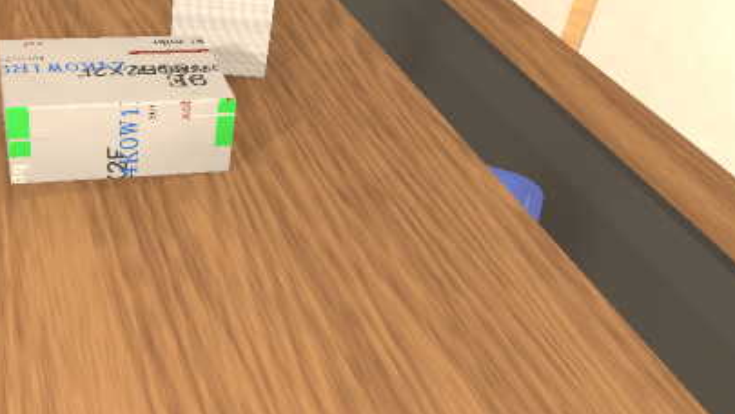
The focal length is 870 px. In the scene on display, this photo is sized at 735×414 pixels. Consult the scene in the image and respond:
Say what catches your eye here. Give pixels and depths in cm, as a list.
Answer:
- block (225,4): 40.6 cm
- box (113,108): 32.0 cm

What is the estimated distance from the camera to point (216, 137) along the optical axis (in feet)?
1.131

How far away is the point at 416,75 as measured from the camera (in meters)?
0.691

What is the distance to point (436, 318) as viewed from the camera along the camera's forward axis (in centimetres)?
30.5

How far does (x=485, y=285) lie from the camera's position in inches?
12.82

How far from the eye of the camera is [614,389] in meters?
0.293

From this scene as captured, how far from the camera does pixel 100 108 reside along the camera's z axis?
0.318 meters

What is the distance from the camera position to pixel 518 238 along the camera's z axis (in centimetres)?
35.5

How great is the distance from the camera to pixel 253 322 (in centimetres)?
28.5

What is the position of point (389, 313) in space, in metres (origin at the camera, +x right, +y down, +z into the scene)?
(0.007, 0.036, 0.302)
